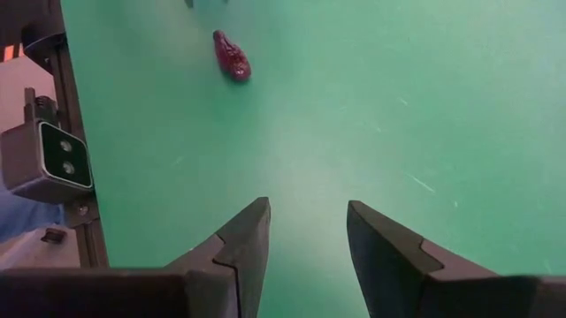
Horizontal alignment with the small eggplant requires moving which way, left or right?
Answer:
left
What forward distance along the gripper's axis separates the fingertips from the small eggplant, in cm? Roughly is fine.
Answer:
~16 cm
Give the up/down error between the gripper's forward axis and the small eggplant, measured in the wrist camera view. Give it in cm. Roughly is fine.
Answer:
5 cm up
